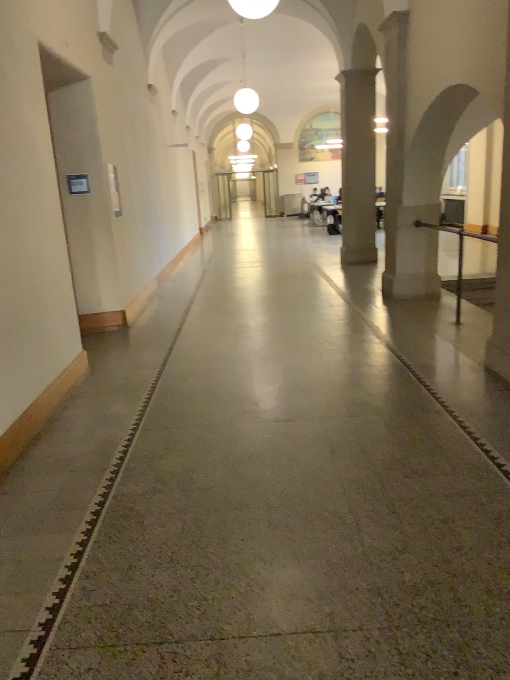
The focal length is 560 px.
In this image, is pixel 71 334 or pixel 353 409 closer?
pixel 353 409

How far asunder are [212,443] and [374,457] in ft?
3.21

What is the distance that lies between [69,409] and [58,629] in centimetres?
223

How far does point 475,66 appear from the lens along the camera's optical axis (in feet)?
15.2

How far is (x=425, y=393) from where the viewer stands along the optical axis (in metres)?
4.00

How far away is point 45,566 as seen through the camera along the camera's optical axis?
2.39 m

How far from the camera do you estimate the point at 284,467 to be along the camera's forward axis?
312 cm

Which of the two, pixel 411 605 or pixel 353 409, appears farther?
pixel 353 409

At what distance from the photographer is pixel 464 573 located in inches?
86.7

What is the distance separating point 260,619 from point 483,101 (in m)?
4.28

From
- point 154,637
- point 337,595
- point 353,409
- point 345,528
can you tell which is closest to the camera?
point 154,637

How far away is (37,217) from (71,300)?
107 centimetres

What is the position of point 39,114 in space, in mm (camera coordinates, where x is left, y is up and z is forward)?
(1547, 1578, 4070)

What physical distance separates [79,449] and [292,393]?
5.13 feet

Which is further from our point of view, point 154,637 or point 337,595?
point 337,595

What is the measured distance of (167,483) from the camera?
3.01 meters

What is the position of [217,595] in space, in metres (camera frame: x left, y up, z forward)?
(0.14, -1.01, 2.16)

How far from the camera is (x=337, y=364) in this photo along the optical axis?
4.75m

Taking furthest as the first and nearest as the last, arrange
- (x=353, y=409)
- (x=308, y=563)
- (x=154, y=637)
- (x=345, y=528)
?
(x=353, y=409) > (x=345, y=528) > (x=308, y=563) > (x=154, y=637)

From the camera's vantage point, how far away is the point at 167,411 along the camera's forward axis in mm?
3979

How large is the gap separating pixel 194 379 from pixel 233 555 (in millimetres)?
2296

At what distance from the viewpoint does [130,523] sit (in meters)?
2.67

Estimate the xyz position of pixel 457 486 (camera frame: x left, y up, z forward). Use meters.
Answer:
(-1.02, -0.77, 2.82)
